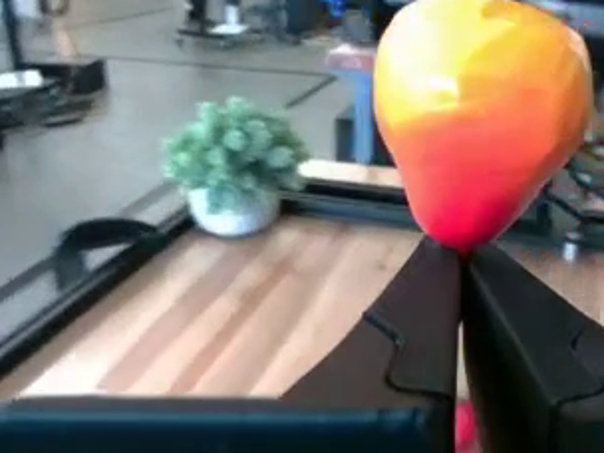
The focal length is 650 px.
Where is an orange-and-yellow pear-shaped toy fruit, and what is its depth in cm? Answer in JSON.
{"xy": [483, 78], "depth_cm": 9.1}
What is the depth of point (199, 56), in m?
5.407
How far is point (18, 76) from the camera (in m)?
3.980
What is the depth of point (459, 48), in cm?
9.2
